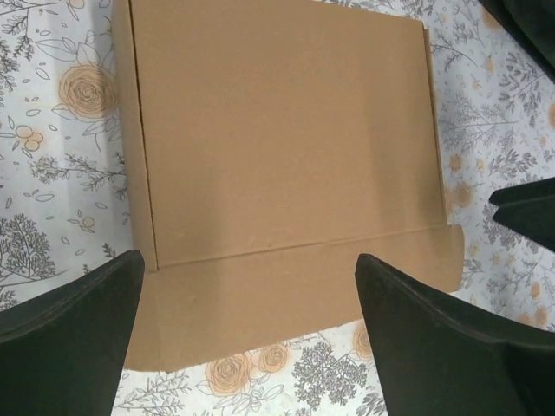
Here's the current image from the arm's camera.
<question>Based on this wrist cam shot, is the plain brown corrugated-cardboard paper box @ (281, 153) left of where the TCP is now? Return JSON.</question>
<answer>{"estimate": false}</answer>
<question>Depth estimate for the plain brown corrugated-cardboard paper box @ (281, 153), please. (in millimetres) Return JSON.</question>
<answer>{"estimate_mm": 259}</answer>
